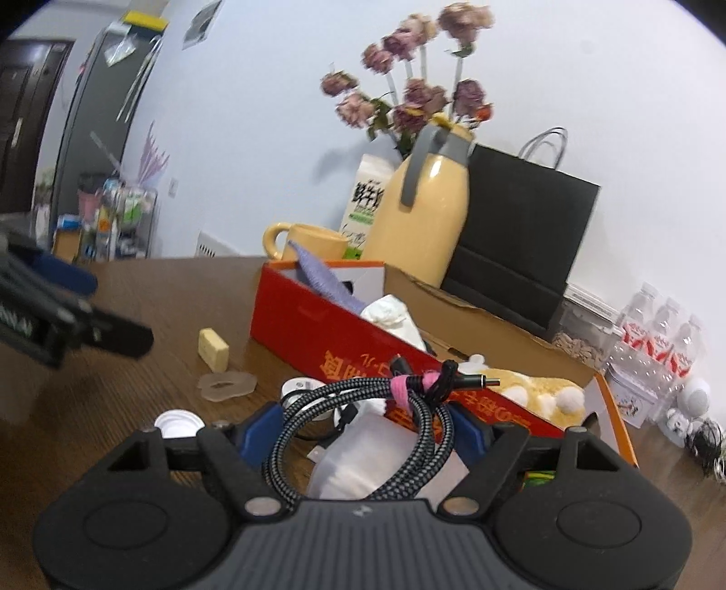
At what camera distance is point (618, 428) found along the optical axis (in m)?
0.209

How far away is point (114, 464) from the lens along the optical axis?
6.3cm

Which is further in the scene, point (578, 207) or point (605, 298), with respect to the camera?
point (605, 298)

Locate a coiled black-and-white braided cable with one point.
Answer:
[318, 409]

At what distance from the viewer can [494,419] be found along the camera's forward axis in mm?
196

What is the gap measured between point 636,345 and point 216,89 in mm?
1689

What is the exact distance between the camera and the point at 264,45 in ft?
3.015

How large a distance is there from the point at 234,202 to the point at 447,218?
0.893 metres

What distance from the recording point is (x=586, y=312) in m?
0.442

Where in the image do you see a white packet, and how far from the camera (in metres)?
[359, 459], 0.157 metres

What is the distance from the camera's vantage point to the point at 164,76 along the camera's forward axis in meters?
1.400

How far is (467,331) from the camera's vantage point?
0.422 meters

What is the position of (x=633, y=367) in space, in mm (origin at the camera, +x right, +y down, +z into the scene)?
(498, 73, 472)

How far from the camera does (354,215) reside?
0.617 metres

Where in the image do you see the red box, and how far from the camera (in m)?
[309,327], 0.260 m

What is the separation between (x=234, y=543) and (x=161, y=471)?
1.31 inches

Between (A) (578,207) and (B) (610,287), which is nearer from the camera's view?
(A) (578,207)

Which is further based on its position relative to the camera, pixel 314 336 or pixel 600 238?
pixel 600 238

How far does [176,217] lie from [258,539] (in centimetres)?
164.5

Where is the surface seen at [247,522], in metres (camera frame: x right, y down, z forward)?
(-0.021, 0.035, 0.051)
